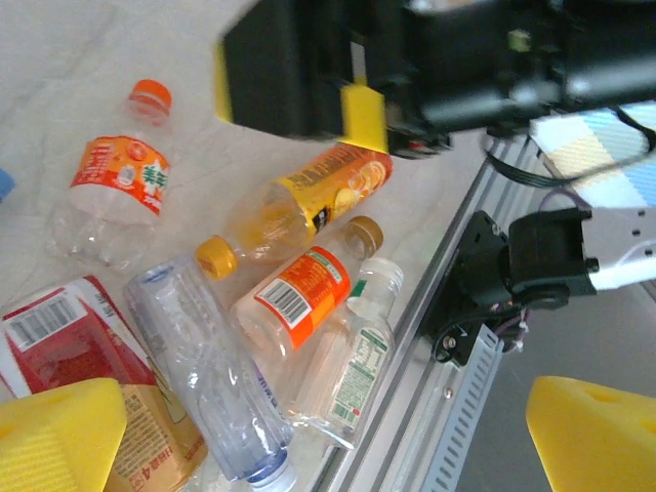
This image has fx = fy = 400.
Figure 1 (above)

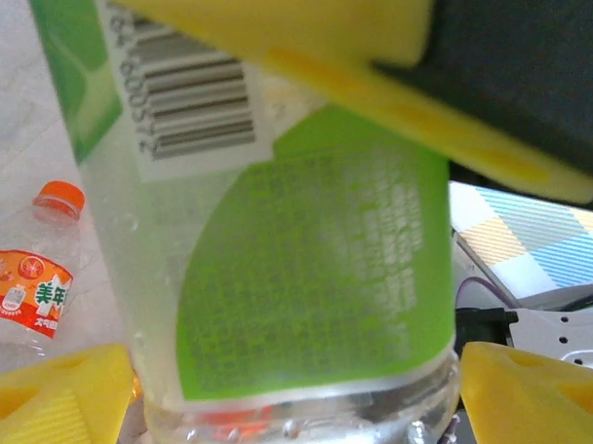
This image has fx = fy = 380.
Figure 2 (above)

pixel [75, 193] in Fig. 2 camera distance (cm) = 28.4
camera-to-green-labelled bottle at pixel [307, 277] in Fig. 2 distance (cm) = 5.6
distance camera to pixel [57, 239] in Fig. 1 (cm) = 24.7
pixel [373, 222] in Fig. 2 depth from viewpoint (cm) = 5.3
